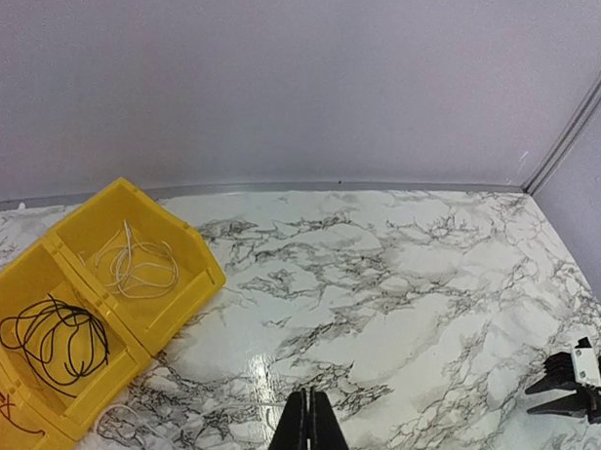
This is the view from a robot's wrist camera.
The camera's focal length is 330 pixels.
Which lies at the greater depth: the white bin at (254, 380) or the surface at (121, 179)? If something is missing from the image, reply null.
null

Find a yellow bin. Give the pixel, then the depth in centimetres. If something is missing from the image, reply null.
(174, 305), 31.2 centimetres

